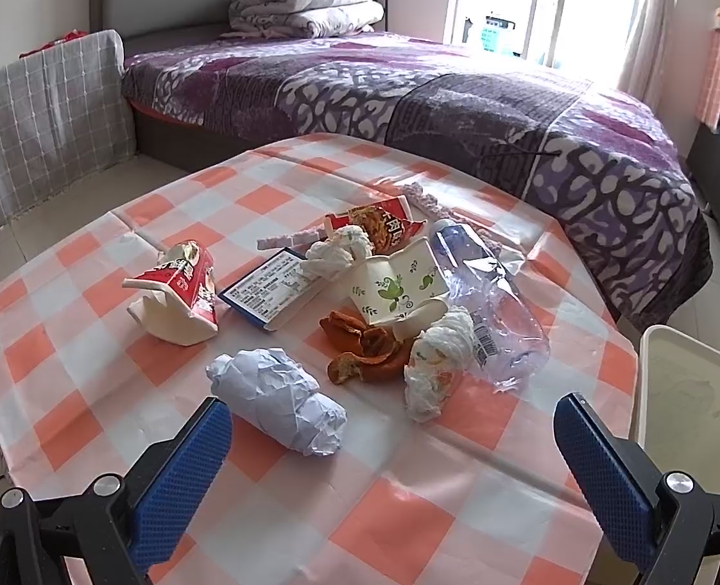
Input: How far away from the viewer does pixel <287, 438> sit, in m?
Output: Close to 0.226 metres.
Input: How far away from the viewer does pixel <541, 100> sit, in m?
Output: Close to 0.734 metres.
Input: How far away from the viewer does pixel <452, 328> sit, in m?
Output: Close to 0.280 metres.
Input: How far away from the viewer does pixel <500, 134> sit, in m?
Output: Close to 0.577 metres.
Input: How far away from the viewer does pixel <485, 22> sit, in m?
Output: Close to 2.241 metres.
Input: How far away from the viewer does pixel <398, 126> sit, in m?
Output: Close to 0.658 metres.
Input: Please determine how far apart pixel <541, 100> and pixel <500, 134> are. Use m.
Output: Close to 0.289 metres.
